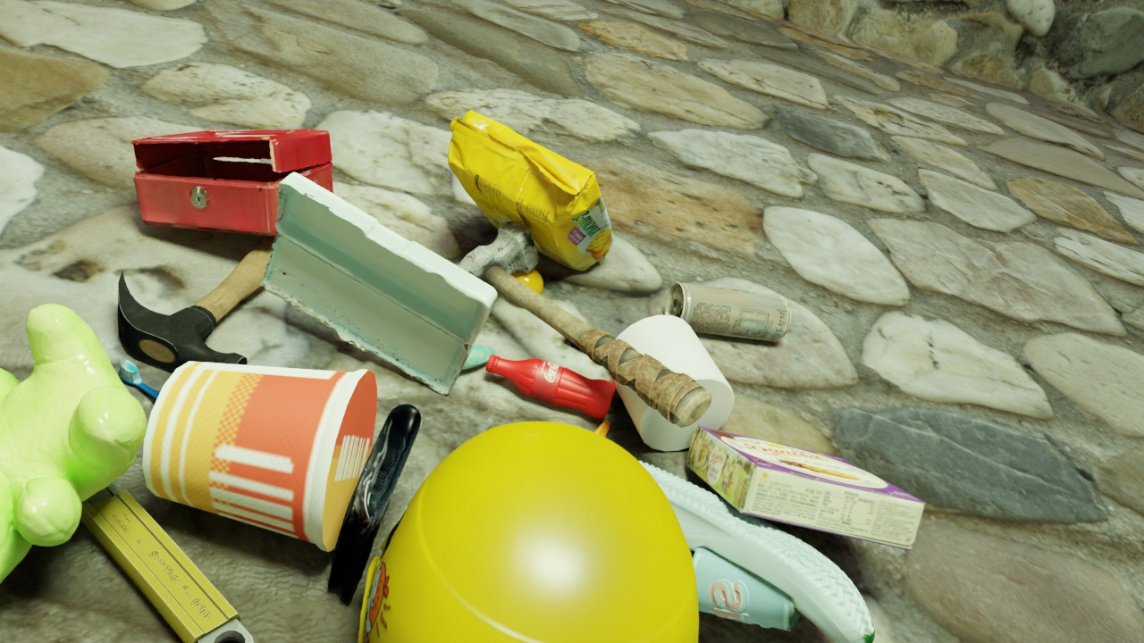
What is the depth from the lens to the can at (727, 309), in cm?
92.8
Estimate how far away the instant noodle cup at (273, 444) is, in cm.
56.4
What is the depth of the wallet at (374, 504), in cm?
56.7
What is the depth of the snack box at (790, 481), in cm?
67.8
